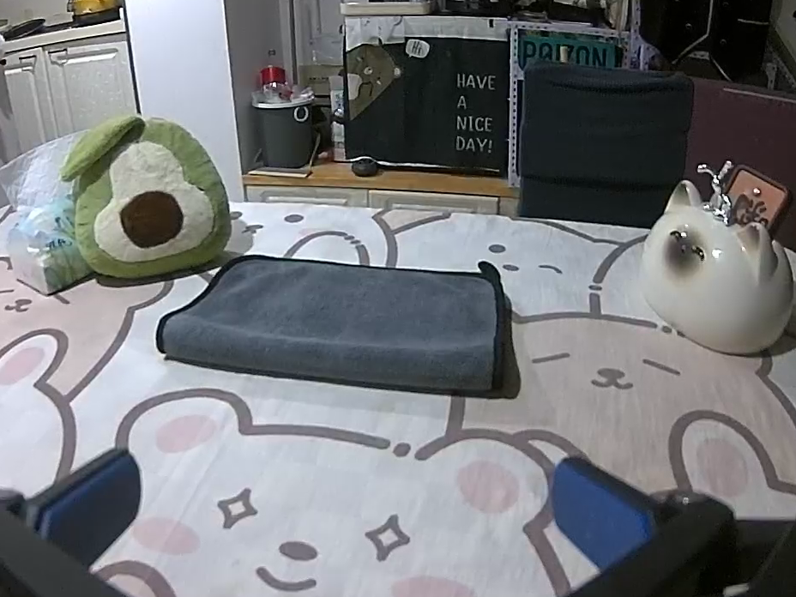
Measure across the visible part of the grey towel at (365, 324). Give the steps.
Physical size ≈ 30.4 cm
Opposite edges: (164, 318), (505, 329)
Apparent size = √((505 − 164)² + (329 − 318)²) = 341 px
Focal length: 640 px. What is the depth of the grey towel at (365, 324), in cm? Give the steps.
Distance = focal length × physical size / apparent size = 640 × 30.4 / 341 = 57.1 cm
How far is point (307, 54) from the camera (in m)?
2.636
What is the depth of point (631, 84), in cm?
119.6
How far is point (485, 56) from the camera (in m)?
2.095
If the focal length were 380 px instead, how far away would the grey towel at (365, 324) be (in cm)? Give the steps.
Distance = focal length × physical size / apparent size = 380 × 30.4 / 341 = 33.9 cm
